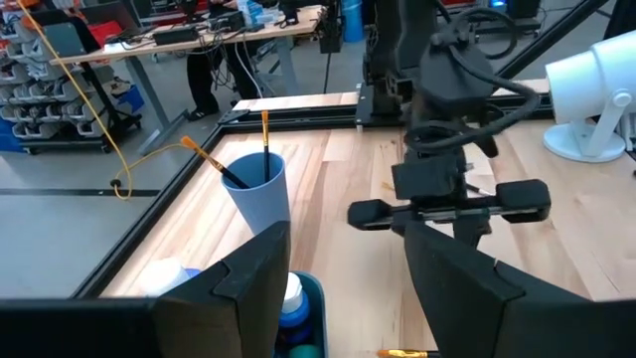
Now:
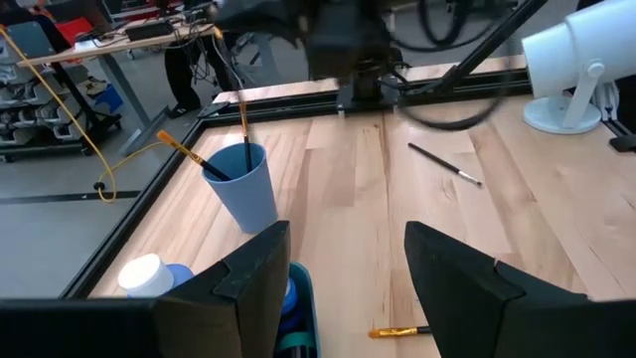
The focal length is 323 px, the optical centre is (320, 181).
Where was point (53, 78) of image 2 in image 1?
[81, 76]
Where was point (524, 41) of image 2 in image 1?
[547, 66]
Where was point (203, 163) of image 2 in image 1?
[223, 170]
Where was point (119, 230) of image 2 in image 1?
[136, 229]
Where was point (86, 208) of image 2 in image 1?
[103, 204]
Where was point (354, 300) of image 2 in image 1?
[364, 317]
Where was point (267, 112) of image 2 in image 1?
[286, 122]
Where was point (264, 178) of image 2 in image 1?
[281, 188]
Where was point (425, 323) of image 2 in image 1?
[433, 343]
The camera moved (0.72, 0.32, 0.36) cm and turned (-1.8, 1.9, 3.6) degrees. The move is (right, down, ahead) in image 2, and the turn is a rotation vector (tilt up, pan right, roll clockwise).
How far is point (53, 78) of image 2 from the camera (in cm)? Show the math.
Match in image 1: (81, 76)
Lens distortion: small
Corrected for the turn = (81, 76) rotated by (1.8, -1.9, -3.6) degrees = (55, 78)
Shift in x = 55 - 53 = 2 px, too small to triangulate
Depth ~ 243.3 cm
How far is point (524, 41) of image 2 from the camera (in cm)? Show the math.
Match in image 1: (547, 66)
Lens distortion: small
Corrected for the turn = (547, 66) rotated by (1.8, -1.9, -3.6) degrees = (526, 43)
Shift in x = 526 - 524 = 2 px, too small to triangulate
Depth ~ 46.5 cm
